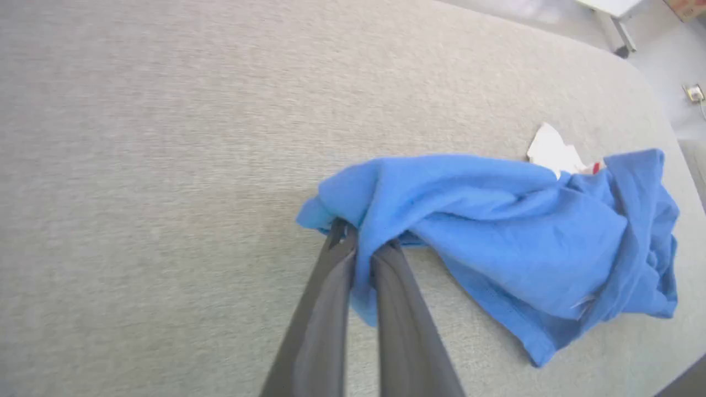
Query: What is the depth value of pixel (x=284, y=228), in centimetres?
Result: 17.0 centimetres
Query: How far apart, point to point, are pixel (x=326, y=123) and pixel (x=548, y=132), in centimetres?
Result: 25.2 centimetres
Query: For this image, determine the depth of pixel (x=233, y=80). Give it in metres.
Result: 0.188 metres
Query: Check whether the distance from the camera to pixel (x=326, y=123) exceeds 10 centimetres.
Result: yes
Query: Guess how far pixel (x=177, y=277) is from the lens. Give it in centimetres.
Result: 14.5 centimetres
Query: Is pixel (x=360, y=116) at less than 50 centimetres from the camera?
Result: yes
